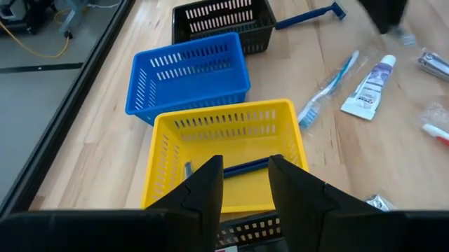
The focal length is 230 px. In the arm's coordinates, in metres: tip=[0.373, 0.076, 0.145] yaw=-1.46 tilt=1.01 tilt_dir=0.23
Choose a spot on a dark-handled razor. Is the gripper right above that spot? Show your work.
Dark-handled razor: pixel (245, 166)
Where the gripper would land: (261, 224)
Error right in the image ≈ -0.013 m
Error up in the image ≈ 0.071 m
Image right, in the arm's axes = (cos(yaw), sin(yaw)) = (cos(-1.46), sin(-1.46)) = (0.111, -0.994)
Image up, in the arm's axes = (-sin(yaw), cos(yaw)) = (0.994, 0.111)
Move = error right × image right + error up × image up = -0.013 × (0.111, -0.994) + 0.071 × (0.994, 0.111) = (0.069, 0.021) m
Goal = tip + move = (0.373, 0.076) + (0.069, 0.021) = (0.442, 0.097) m
Length of the move = √(0.069² + 0.021²) = 0.072 m
Lined up (within 0.02 m)? 0.072 ≥ 0.02, so no
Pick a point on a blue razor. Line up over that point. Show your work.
Blue razor: pixel (308, 16)
Where the gripper would land: (261, 224)
Error right in the image ≈ 0.112 m
Error up in the image ≈ 0.338 m
Image right, in the arm's axes = (cos(yaw), sin(yaw)) = (cos(-1.46), sin(-1.46)) = (0.111, -0.994)
Image up, in the arm's axes = (-sin(yaw), cos(yaw)) = (0.994, 0.111)
Move = error right × image right + error up × image up = 0.112 × (0.111, -0.994) + 0.338 × (0.994, 0.111) = (0.348, -0.074) m
Goal = tip + move = (0.373, 0.076) + (0.348, -0.074) = (0.721, 0.002) m
Length of the move = √(0.348² + (-0.074)²) = 0.356 m
Lined up before the move (within 0.02 m)? 0.356 ≥ 0.02, so no
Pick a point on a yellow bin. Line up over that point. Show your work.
Yellow bin: pixel (224, 126)
Where the gripper would land: (261, 224)
Error right in the image ≈ -0.033 m
Error up in the image ≈ 0.113 m
Image right, in the arm's axes = (cos(yaw), sin(yaw)) = (cos(-1.46), sin(-1.46)) = (0.111, -0.994)
Image up, in the arm's axes = (-sin(yaw), cos(yaw)) = (0.994, 0.111)
Move = error right × image right + error up × image up = -0.033 × (0.111, -0.994) + 0.113 × (0.994, 0.111) = (0.109, 0.045) m
Goal = tip + move = (0.373, 0.076) + (0.109, 0.045) = (0.482, 0.121) m
Length of the move = √(0.109² + 0.045²) = 0.118 m
Lined up before the move (within 0.02 m)? 0.118 ≥ 0.02, so no
